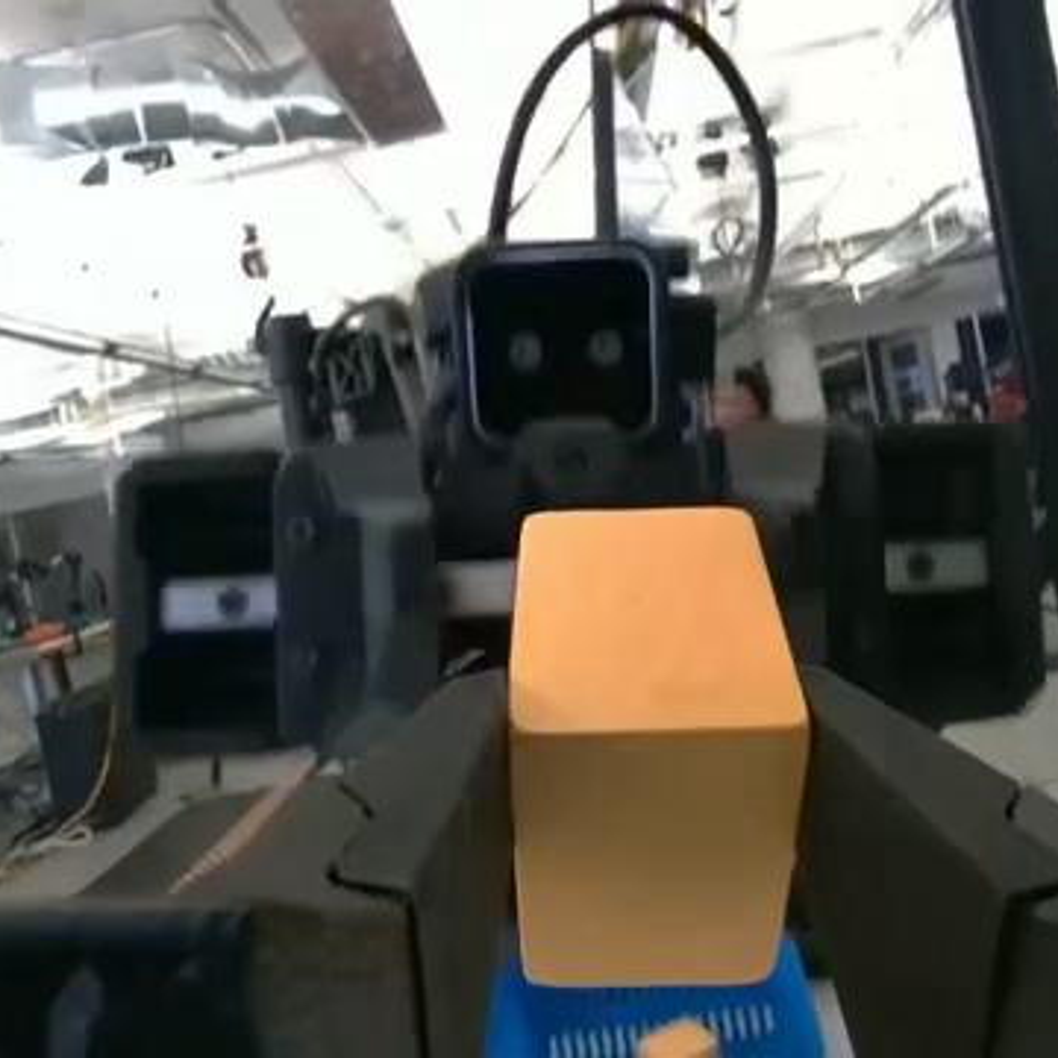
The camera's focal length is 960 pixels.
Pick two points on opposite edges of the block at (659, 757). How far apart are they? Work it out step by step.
Physical span ≈ 5.6 cm
Endpoints: (653, 513), (665, 983)
Span in the image = √((665 - 653)² + (983 - 513)²) = 470 px
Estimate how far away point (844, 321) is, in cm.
491.6
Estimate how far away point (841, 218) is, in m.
4.833
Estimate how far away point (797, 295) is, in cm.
491.7
